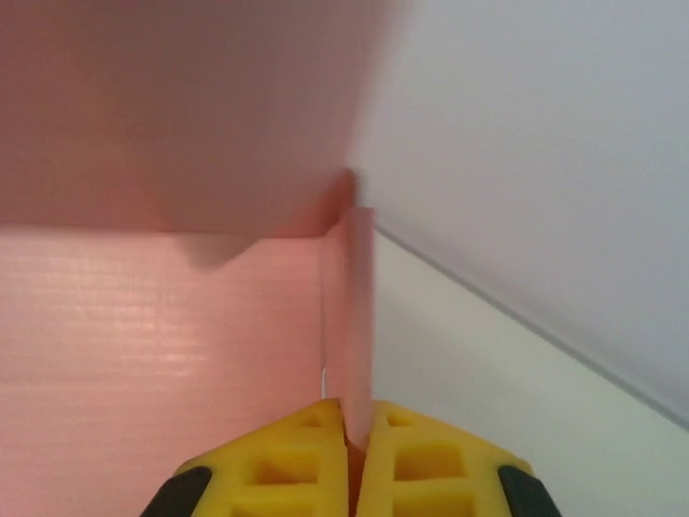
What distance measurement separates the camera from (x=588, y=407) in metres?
0.452

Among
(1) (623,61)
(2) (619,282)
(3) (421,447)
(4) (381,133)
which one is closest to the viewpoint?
(3) (421,447)

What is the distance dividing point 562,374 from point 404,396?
0.202 m

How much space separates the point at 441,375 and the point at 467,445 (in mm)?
398

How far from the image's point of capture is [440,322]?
510 mm

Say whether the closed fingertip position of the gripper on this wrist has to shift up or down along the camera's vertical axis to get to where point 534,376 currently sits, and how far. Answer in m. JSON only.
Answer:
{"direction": "down", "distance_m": 0.098}

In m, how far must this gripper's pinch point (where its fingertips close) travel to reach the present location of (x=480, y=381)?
0.398

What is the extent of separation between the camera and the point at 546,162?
1.574ft

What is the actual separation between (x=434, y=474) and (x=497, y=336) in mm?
472

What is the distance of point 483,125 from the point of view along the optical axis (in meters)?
0.509

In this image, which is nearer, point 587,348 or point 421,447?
point 421,447

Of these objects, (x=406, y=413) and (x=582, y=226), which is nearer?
(x=406, y=413)

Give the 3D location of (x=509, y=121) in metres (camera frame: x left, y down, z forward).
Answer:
(-0.190, -0.159, 0.488)

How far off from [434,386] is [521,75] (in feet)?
1.146

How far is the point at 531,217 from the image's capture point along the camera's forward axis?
20.38 inches

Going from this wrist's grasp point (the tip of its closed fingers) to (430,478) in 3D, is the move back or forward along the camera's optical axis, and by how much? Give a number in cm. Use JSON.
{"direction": "back", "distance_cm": 2.2}

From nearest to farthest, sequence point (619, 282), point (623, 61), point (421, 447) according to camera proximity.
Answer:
point (421, 447)
point (623, 61)
point (619, 282)

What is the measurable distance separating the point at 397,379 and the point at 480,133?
31.2 centimetres

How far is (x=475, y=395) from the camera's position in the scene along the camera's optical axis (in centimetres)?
43.6

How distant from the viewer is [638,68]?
391 millimetres

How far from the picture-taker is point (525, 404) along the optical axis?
0.440 metres

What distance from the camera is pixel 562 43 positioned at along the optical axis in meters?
0.422

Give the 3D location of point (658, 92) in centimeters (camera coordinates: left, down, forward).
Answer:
(-29.1, -15.5, 38.9)

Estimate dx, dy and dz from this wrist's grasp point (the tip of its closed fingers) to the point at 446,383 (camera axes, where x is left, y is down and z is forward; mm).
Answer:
(-104, 97, 347)

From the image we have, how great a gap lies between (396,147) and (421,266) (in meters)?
0.175

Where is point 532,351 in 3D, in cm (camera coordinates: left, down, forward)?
(-22.2, 11.2, 50.0)
